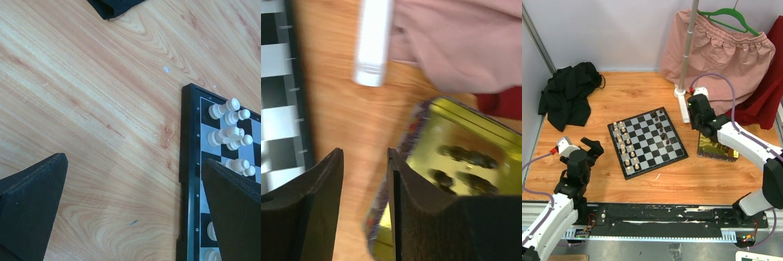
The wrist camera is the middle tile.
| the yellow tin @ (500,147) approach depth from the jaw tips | 8.9 centimetres |
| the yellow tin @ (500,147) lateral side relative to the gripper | Right |
